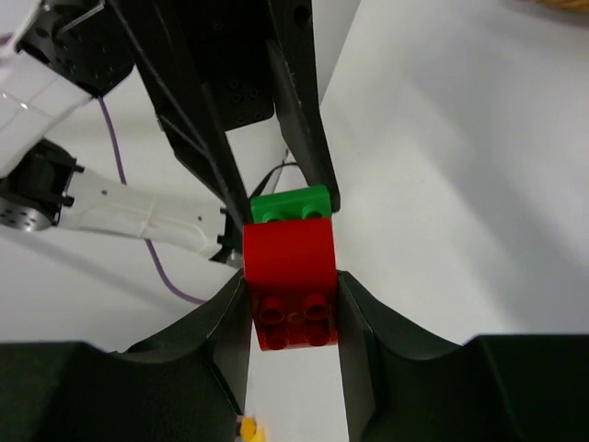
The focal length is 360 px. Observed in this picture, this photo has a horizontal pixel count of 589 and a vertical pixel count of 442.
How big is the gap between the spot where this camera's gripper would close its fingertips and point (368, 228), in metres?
0.313

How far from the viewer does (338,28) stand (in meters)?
0.683

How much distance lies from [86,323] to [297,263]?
50.73 inches

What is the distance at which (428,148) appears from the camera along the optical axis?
36.2cm

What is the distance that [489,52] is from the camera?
11.99 inches

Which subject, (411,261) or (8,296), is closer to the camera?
(411,261)

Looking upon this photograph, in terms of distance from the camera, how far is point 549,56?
251 millimetres

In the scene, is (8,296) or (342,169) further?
(8,296)

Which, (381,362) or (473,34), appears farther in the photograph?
(473,34)

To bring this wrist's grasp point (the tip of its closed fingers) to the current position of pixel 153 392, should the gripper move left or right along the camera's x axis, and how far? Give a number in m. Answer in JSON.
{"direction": "left", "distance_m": 0.017}

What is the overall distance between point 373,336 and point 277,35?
0.407ft

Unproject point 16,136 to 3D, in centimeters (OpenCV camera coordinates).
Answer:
(-24.7, -7.7, 31.0)

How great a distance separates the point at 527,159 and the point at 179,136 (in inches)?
9.20

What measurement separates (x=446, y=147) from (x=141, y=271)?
987mm

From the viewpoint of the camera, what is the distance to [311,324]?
132mm

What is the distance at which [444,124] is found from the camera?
13.57 inches

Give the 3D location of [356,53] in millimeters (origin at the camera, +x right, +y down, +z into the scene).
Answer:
(87, -269, 564)

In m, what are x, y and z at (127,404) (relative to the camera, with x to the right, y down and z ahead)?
(-0.021, 0.022, 0.044)

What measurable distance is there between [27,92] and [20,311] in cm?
108.8

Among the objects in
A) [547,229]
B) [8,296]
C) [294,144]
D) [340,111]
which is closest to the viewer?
[294,144]

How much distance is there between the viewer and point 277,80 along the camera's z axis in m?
0.175

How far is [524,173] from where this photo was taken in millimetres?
255

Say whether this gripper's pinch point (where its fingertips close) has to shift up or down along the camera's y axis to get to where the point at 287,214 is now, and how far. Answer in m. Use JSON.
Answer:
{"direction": "up", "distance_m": 0.026}

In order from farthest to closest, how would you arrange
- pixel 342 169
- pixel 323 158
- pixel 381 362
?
pixel 342 169 > pixel 323 158 > pixel 381 362

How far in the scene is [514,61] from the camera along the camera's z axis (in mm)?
278

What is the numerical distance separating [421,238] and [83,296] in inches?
43.16

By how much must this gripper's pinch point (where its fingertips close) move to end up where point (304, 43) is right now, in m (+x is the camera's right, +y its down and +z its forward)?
(0.004, -0.097, 0.001)
